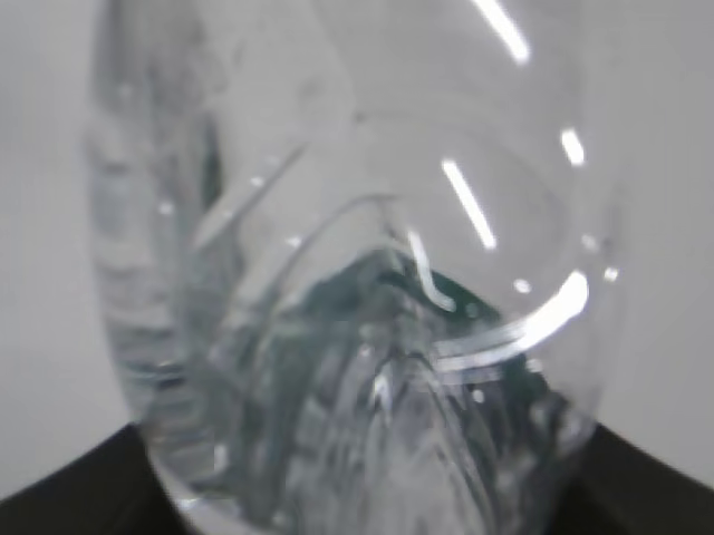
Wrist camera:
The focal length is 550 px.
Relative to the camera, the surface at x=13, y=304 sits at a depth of 30.8 centimeters.
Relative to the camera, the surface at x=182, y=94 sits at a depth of 36.7 centimeters.
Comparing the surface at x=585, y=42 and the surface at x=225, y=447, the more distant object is the surface at x=585, y=42.
